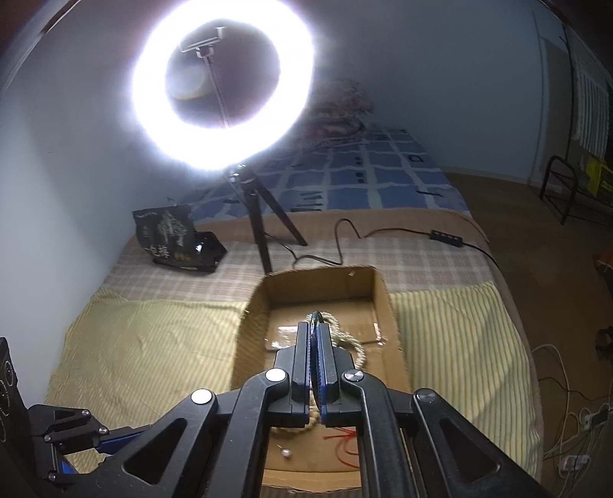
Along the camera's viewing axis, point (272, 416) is 6.5cm out.
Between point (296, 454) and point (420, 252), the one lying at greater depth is point (420, 252).
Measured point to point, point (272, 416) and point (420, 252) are 40.7cm apart.
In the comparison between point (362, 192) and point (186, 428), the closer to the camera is point (186, 428).
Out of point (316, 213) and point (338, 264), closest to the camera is point (338, 264).
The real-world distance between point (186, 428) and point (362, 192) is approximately 66.1cm.
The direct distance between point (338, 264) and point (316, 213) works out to 18.3cm.
